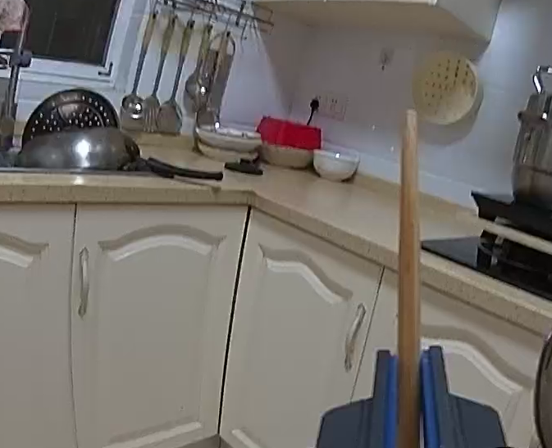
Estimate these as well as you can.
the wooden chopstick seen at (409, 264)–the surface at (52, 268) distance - 922 millimetres
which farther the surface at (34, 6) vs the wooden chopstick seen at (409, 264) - the surface at (34, 6)
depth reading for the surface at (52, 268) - 918 millimetres
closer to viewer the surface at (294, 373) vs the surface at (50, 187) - the surface at (50, 187)
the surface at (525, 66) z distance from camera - 1239 millimetres
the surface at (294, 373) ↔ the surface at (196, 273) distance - 319 millimetres
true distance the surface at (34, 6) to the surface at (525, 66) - 1452 millimetres
